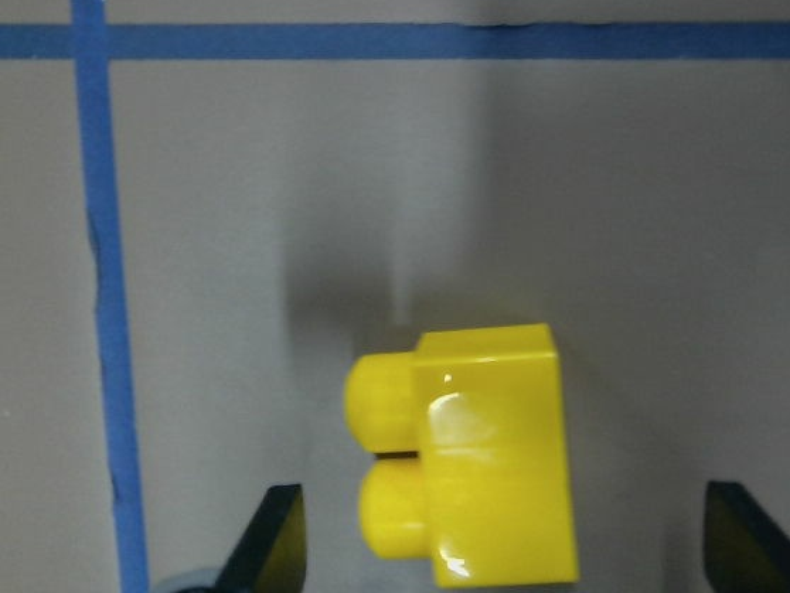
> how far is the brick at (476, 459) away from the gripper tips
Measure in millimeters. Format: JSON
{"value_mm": 11}
